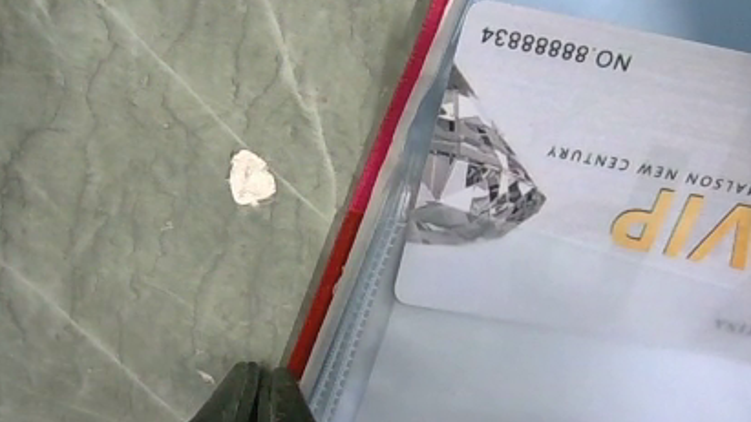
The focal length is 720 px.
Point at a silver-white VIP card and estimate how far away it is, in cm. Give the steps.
Position in the image: (611, 172)
Opposite edges: (618, 336), (677, 40)
Size in the image = sqrt((677 - 618)^2 + (336 - 40)^2) = 302 px
Actual size: about 5.3 cm
Distance = focal length * actual size / size in the image = 720 * 5.3 / 302 = 12.6 cm
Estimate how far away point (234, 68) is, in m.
0.133
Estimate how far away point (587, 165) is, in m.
0.125
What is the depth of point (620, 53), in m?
0.118
